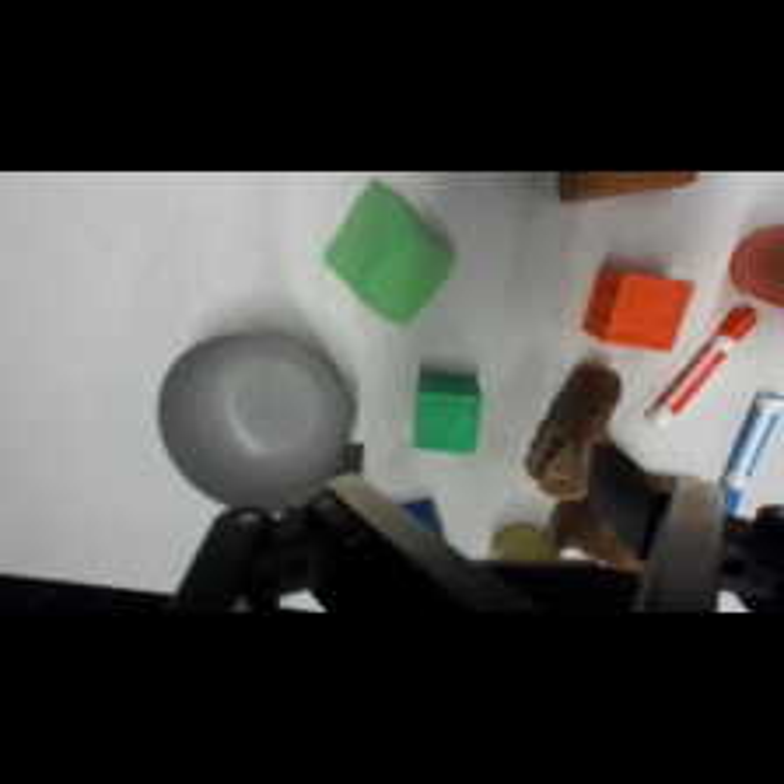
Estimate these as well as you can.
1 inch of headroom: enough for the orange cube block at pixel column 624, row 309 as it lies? No
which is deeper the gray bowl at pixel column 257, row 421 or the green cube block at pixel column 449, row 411 Looks like the gray bowl.
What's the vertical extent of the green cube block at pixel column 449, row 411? I'd say 2.1 inches.
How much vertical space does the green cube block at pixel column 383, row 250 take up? It's 1.9 inches tall.
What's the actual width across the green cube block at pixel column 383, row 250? Around 3.9 inches across.
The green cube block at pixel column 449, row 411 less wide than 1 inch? No
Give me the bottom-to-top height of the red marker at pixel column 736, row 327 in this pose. I'd say 0.6 inches.
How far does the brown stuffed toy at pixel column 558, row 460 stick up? It stands 2.4 inches high.
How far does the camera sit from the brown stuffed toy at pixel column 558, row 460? Estimated at 14.9 inches.
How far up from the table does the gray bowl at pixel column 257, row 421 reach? I'd say 2.3 inches.
